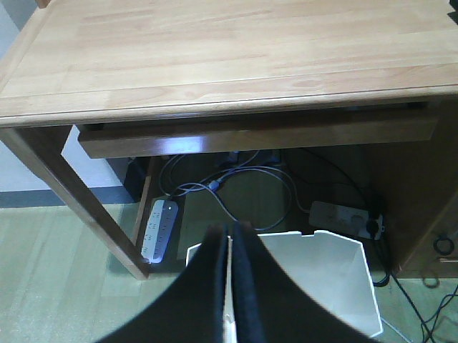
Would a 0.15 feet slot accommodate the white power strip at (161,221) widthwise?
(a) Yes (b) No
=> b
